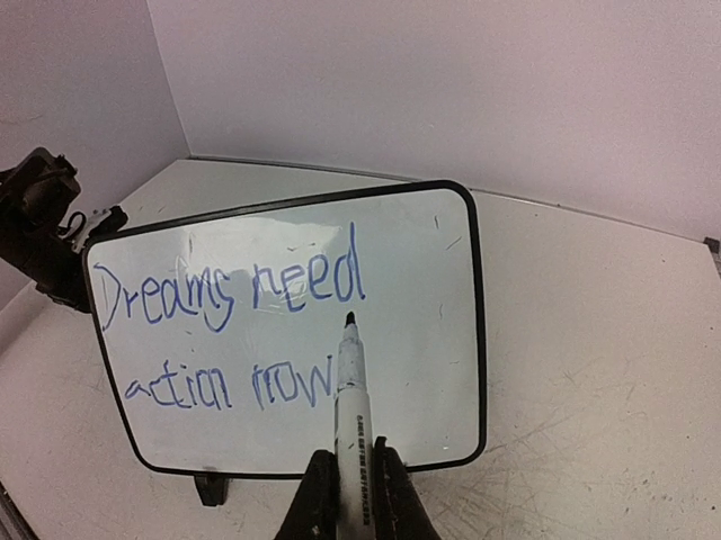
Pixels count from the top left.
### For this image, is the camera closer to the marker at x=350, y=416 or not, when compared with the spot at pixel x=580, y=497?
Yes

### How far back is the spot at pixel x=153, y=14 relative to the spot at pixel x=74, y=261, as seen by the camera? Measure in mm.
305 mm

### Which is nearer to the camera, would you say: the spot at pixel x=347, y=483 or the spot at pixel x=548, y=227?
The spot at pixel x=347, y=483

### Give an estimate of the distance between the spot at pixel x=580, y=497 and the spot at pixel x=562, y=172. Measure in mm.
478 mm

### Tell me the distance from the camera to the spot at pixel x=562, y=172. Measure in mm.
544 mm

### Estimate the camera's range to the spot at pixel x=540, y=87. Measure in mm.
476 mm

